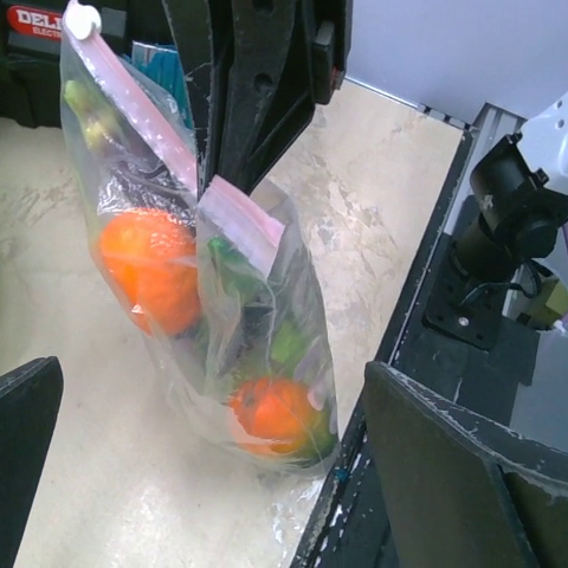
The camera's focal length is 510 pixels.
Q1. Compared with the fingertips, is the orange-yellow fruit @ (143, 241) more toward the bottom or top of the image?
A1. top

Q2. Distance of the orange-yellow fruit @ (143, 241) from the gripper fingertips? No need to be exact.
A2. 154 millimeters

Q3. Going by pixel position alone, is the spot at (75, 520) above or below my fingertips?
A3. below

